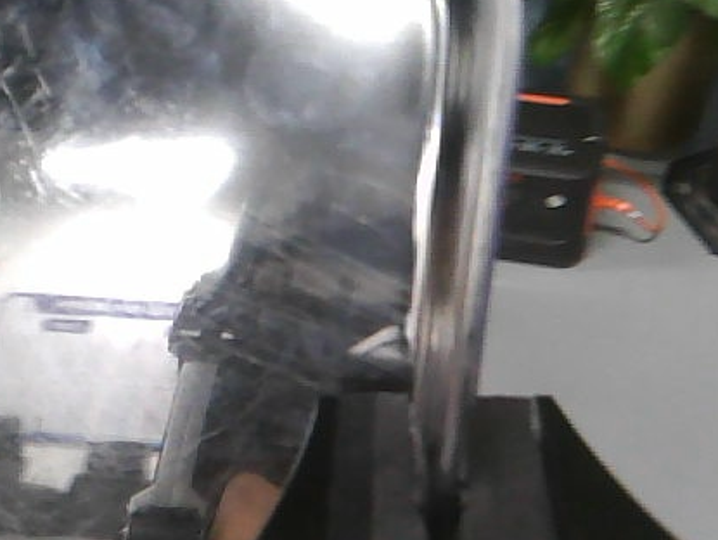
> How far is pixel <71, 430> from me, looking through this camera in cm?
Somewhere near 16.6 centimetres.
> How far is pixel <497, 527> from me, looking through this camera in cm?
Somewhere near 9.8 centimetres.
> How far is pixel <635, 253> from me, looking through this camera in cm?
Somewhere near 146.7 centimetres.
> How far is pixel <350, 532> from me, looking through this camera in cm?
Somewhere near 9.6 centimetres.
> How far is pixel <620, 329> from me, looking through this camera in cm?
Somewhere near 132.6 centimetres.
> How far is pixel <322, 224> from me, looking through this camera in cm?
Somewhere near 15.1 centimetres.
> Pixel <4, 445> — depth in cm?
Roughly 16.9 centimetres.
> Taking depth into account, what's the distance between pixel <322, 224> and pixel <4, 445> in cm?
Roughly 7.5 centimetres in a straight line.
